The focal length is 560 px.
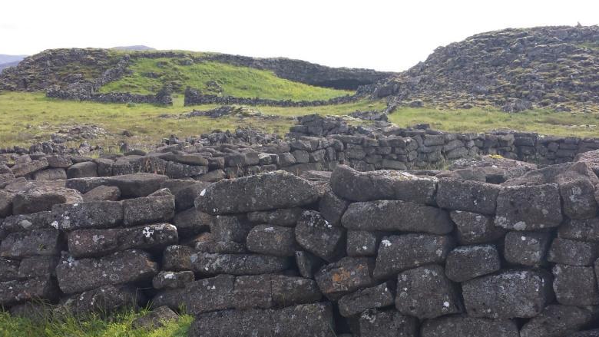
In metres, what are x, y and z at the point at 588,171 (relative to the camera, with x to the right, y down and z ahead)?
(3.27, 0.03, 6.21)

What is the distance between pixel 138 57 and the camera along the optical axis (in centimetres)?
6649

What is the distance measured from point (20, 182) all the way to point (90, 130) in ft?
65.3

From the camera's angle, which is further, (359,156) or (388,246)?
(359,156)

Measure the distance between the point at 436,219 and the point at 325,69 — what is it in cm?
6675

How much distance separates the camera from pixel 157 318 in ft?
25.1

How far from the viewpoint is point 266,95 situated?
57.1 meters

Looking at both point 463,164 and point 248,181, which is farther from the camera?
point 463,164

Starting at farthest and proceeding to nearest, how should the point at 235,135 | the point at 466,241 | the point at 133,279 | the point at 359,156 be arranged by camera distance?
the point at 235,135
the point at 359,156
the point at 133,279
the point at 466,241

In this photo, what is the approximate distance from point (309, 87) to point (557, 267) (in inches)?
2336

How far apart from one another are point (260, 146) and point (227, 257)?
10797 millimetres

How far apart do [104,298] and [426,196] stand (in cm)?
469

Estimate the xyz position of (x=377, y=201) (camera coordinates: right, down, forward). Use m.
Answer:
(0.92, 0.39, 6.58)

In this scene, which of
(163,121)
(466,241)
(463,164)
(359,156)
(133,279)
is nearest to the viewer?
(466,241)

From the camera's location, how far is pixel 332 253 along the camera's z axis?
22.2ft

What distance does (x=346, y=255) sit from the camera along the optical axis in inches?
270

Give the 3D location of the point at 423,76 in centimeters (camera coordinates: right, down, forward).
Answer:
(1074, -798, 4817)

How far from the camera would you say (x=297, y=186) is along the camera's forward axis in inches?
273

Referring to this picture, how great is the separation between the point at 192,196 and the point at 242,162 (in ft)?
16.9

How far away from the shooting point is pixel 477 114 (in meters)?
35.3

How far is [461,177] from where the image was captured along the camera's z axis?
7.78 m

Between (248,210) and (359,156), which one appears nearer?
(248,210)

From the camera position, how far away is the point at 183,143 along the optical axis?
21165 millimetres
